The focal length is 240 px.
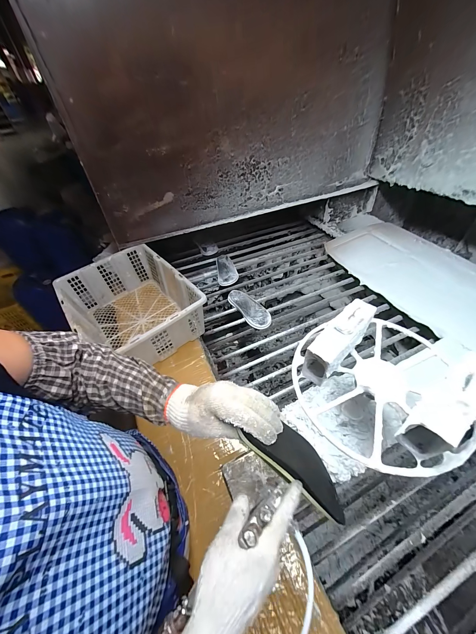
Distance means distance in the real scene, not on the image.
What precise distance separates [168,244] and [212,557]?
4.204 ft

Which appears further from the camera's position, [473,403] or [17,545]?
[473,403]

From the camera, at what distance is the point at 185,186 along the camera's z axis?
0.924 metres

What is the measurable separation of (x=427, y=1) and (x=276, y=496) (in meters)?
1.429

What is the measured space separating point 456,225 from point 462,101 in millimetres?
766

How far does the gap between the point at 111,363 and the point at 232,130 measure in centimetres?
96.1

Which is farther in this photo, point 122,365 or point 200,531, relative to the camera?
point 200,531

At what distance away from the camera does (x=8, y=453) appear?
0.197 m

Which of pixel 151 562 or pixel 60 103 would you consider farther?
pixel 60 103

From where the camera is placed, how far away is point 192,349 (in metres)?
0.789

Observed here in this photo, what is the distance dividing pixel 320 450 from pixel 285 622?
0.268 m

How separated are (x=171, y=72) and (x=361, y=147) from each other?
3.046ft

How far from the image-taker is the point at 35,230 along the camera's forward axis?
1.685 m

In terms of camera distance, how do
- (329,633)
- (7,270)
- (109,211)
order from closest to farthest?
(329,633) → (109,211) → (7,270)

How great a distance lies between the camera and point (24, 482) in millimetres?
195

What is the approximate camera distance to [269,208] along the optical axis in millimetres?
1128

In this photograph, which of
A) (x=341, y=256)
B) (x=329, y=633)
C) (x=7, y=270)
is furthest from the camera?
(x=7, y=270)

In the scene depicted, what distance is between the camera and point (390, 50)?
2.854 ft

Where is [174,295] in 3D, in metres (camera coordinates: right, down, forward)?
(-0.250, -0.085, 0.934)

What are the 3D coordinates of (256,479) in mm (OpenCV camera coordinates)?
(39, 348, 512)

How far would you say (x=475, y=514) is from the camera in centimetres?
77.0

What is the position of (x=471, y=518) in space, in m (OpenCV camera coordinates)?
(0.746, 0.644, 0.764)

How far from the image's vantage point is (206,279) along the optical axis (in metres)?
1.162
